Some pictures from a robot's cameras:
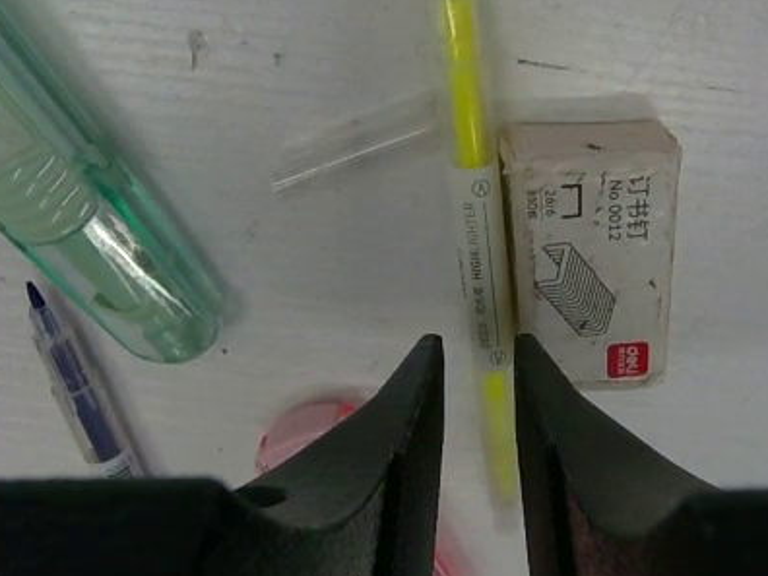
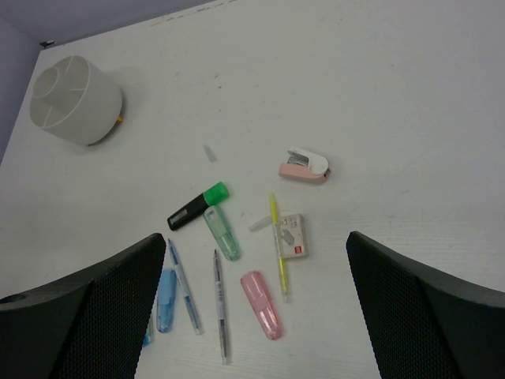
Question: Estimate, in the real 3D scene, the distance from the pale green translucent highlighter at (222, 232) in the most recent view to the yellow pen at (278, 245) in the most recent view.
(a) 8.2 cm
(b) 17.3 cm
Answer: (a)

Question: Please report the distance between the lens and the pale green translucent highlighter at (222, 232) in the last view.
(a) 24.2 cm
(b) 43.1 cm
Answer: (b)

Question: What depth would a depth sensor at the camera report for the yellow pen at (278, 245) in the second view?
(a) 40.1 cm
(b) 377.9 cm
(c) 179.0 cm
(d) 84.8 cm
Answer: (a)

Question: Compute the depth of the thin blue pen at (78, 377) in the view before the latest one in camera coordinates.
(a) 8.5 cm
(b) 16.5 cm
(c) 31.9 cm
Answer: (b)

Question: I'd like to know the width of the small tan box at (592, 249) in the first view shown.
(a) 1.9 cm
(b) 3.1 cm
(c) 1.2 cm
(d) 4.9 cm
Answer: (b)

